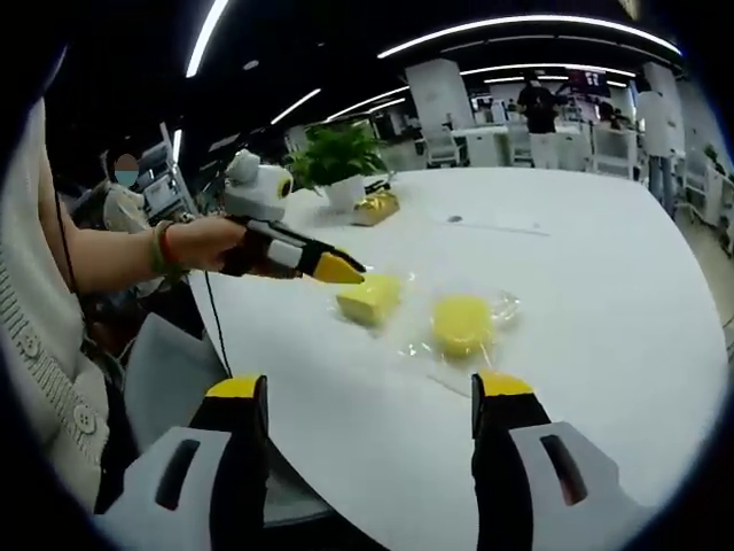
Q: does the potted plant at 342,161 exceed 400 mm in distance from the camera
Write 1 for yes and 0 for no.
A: 1
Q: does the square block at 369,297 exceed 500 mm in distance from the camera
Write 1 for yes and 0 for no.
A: 0
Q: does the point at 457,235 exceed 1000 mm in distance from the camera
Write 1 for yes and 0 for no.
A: 0
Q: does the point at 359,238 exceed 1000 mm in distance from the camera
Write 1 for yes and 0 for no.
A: 0
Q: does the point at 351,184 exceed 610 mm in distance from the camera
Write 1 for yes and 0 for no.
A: 1
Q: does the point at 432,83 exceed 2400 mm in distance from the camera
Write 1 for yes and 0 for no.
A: 1
